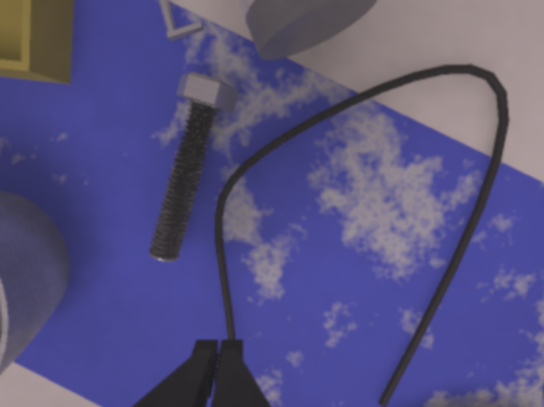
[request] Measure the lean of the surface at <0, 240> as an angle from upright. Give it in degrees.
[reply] Around 7°
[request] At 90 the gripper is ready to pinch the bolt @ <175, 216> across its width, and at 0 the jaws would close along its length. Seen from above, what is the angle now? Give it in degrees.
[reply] Around 74°
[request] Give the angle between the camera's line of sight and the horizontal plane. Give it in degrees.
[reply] Around 82°
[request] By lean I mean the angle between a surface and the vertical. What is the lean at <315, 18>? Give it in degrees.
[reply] Around 0°
